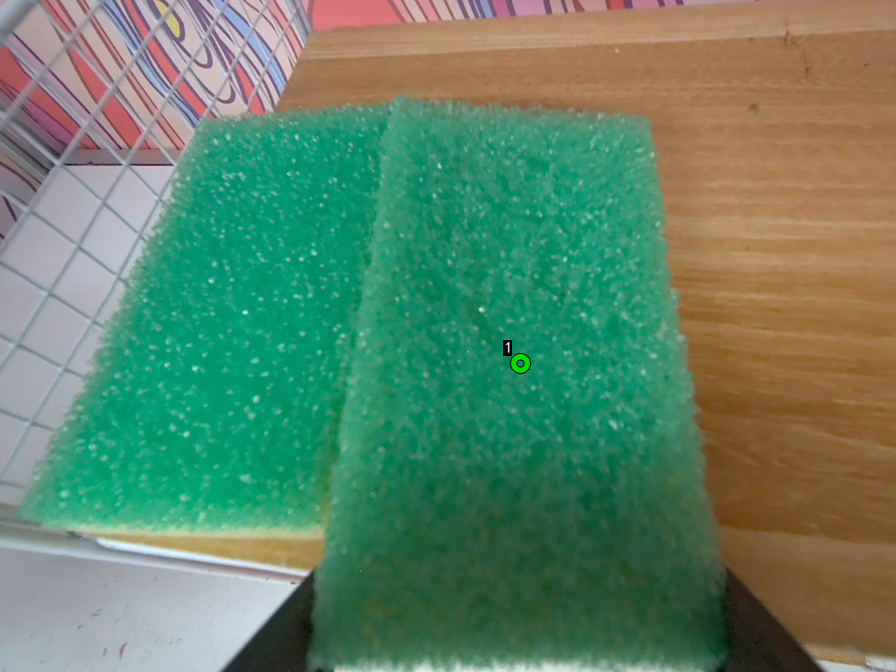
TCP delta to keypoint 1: 0.4 centimetres to the right / 3.1 centimetres up / 2.5 centimetres forward
